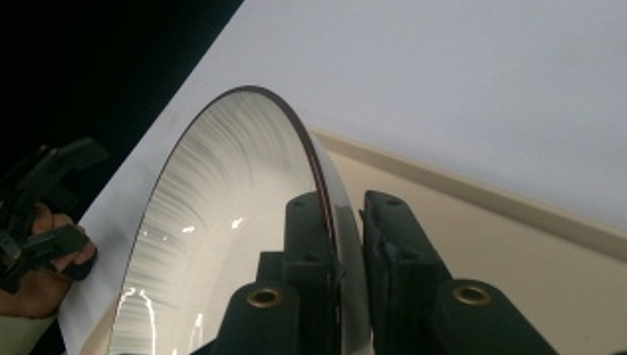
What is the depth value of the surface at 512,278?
Roughly 7.3 inches
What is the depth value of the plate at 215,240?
Roughly 8.2 inches
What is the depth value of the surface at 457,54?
Roughly 11.1 inches
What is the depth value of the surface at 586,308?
Roughly 6.5 inches
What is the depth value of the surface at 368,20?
Roughly 14.3 inches
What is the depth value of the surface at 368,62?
Roughly 13.1 inches
